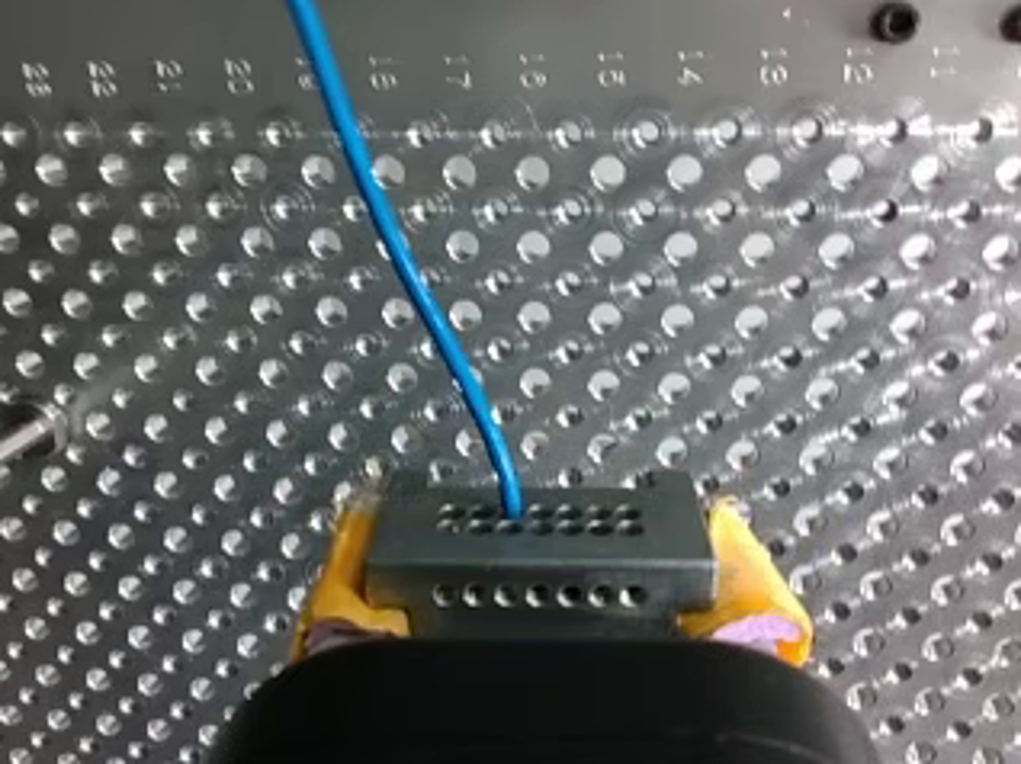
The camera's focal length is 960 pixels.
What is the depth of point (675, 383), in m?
0.274
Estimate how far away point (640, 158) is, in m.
0.253
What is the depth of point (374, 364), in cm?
28.6
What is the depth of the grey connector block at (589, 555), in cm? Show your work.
True size ≈ 4.4 cm
Edges: (364, 555), (711, 555)
Size in the image = 711 - 364 = 347 px
Distance from the camera = focal length · true size / size in the image = 960 · 4.4 / 347 = 12.2 cm
